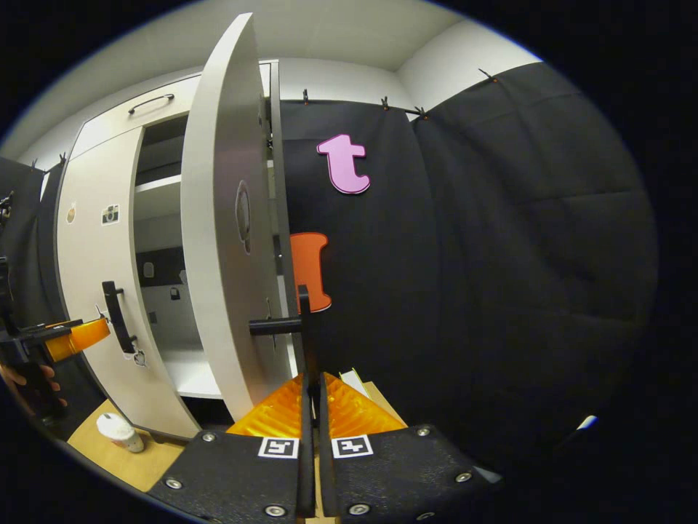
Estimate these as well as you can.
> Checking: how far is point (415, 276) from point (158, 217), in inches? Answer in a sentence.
In the real scene, point (415, 276) and point (158, 217) are separated by 16.8 in, point to point.
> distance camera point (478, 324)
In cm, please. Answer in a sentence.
The estimated depth of point (478, 324) from the camera is 36.1 cm.
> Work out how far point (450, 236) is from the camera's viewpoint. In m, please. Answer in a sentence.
The range from the camera to point (450, 236) is 0.404 m.
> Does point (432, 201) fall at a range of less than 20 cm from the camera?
no
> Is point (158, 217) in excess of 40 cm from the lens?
no
